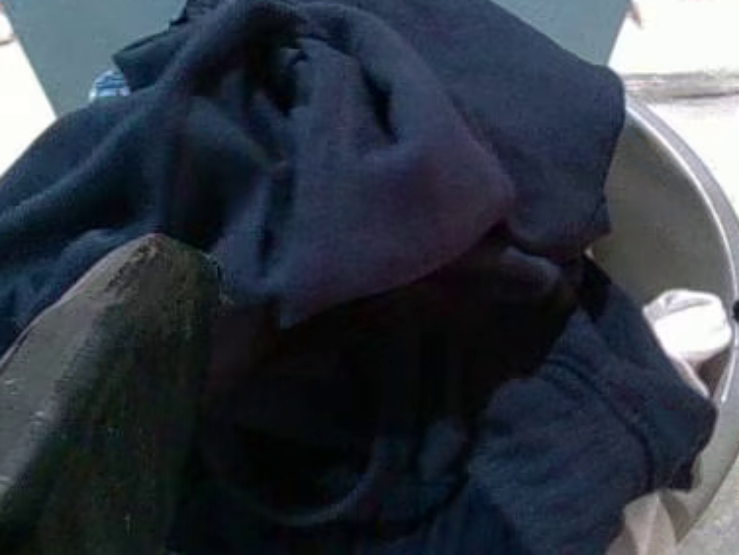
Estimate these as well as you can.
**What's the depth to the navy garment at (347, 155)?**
0.176 m

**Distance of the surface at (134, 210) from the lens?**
0.203 m

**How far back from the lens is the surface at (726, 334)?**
0.295 m

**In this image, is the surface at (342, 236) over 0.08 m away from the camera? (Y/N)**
Y

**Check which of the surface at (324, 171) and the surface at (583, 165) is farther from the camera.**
the surface at (583, 165)

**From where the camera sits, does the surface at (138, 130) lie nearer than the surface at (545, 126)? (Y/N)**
Y

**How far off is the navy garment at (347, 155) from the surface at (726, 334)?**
0.191 m

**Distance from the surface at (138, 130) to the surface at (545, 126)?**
0.128 m

